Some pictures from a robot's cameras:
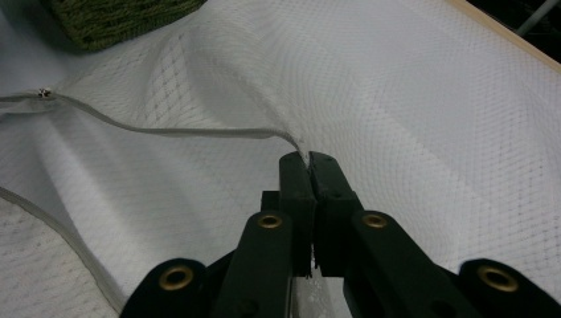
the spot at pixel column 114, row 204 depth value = 180 mm
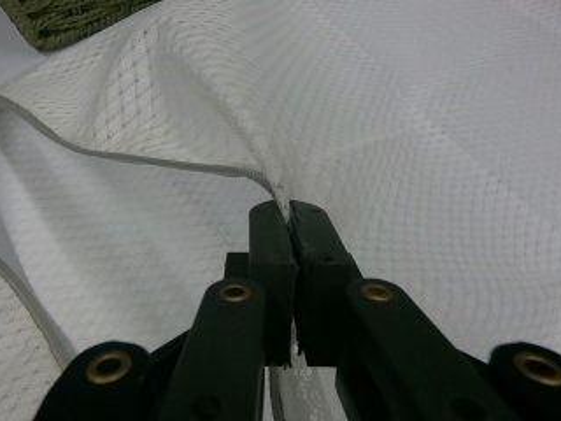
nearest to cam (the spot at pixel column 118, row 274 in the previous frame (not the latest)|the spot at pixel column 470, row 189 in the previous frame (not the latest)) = the spot at pixel column 118, row 274 in the previous frame (not the latest)
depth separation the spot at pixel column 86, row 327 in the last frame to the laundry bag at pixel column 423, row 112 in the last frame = 85 mm
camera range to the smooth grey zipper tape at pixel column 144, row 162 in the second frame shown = 193 mm
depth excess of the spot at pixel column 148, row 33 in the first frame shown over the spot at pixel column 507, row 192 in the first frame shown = 42 mm
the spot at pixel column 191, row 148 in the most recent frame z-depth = 189 mm
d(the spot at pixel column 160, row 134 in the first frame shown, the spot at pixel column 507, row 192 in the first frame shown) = 266 mm
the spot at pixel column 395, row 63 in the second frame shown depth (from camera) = 264 mm
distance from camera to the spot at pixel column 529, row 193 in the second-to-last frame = 221 mm
